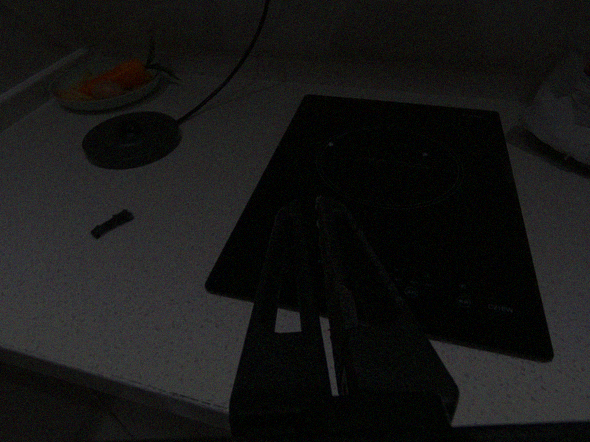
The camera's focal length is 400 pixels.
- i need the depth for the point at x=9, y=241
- 44.4 cm
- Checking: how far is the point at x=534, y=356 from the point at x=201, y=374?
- 27.6 cm
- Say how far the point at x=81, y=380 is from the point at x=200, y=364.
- 11.2 cm
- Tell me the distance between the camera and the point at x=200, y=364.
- 33.3 cm
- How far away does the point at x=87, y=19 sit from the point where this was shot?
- 76.3 cm
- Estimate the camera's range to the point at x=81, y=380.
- 34.5 cm
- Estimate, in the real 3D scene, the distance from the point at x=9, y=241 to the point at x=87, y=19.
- 53.4 cm
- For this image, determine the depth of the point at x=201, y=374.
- 32.7 cm
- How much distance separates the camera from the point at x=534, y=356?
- 32.9 cm
